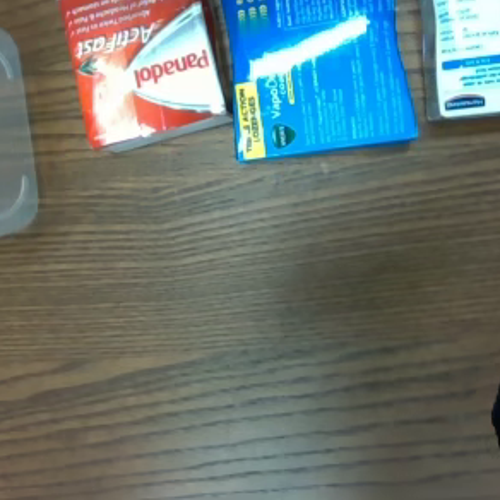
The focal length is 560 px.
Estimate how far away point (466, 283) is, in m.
0.270
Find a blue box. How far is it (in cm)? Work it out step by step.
Location: (307, 24)
Edge pixels: (228, 35), (394, 14)
Size in the image = √((394 − 228)² + (35 − 14)²) = 167 px
Physical size ≈ 7.3 cm
Depth = focal length × physical size ÷ size in the image = 560 × 7.3 ÷ 167 = 24.5 cm
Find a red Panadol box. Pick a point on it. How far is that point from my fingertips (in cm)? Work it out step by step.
Where the fingertips would meet: at (223, 393), depth ≈ 9.5 cm
Red Panadol box: at (141, 47), depth ≈ 26.4 cm
Forward = object depth − fingertip depth = 26.4 − 9.5 = 16.9 cm
Right of the fingertips ≈ -3.9 cm
Down from the fingertips ≈ -10.2 cm
Straight-line distance = √(forward² + right² + down²) = √(16.9² + (-3.9)² + (-10.2)²) = 20.1 cm
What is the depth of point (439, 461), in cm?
27.7
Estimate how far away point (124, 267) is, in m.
0.303
